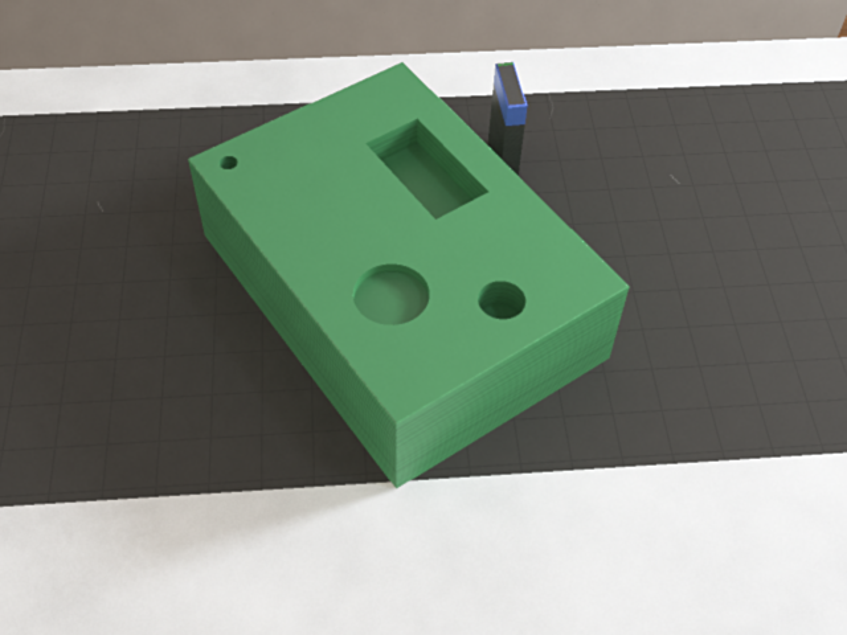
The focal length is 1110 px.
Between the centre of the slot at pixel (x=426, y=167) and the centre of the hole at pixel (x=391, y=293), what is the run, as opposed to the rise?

8.0 cm

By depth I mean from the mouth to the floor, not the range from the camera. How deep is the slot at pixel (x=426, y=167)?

1.8 cm

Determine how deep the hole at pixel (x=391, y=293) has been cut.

0.6 cm

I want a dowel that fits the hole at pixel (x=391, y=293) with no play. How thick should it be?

3.5 cm

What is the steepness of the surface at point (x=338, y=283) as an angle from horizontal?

0 deg

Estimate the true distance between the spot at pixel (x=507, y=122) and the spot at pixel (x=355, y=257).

12.6 cm

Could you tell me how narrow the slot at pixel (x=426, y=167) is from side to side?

3.2 cm

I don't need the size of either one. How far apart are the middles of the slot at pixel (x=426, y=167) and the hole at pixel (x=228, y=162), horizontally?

9.7 cm

